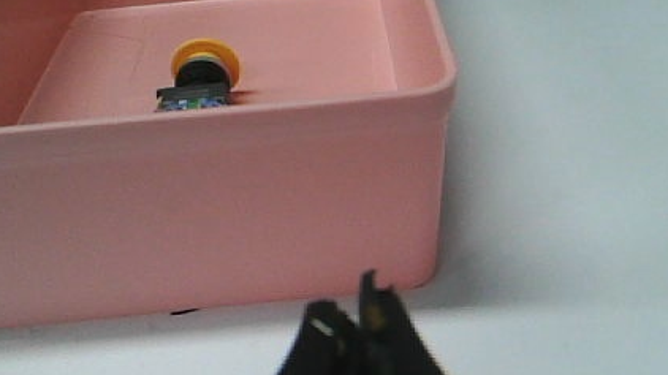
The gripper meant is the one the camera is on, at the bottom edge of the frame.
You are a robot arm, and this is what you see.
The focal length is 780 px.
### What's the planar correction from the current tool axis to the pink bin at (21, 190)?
4.5 in to the left, then 1.6 in down

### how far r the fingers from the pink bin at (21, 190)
7.6 in

